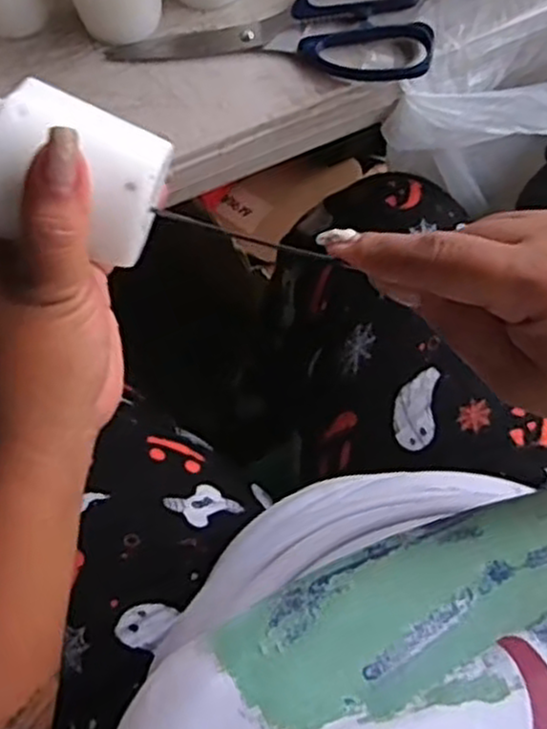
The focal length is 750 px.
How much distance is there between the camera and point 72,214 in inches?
9.04

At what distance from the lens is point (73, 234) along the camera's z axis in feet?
0.762

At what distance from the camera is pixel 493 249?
0.245 meters

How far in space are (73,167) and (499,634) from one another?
19.2cm

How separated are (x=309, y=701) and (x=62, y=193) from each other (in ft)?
0.556

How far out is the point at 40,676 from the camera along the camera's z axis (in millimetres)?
298

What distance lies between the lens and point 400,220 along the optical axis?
0.555 metres

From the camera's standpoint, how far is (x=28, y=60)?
0.416m

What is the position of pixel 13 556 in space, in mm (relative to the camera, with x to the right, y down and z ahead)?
(-94, 67, 276)

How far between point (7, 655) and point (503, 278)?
221 millimetres

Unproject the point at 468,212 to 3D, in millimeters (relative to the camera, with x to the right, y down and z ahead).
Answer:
(158, -128, 610)

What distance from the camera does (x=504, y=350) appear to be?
26.3 cm

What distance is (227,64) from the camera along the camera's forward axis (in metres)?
0.422

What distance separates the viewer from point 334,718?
0.228 m

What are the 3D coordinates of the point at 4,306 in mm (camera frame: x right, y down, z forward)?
(-90, -21, 246)

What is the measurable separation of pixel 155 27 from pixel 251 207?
0.578 metres
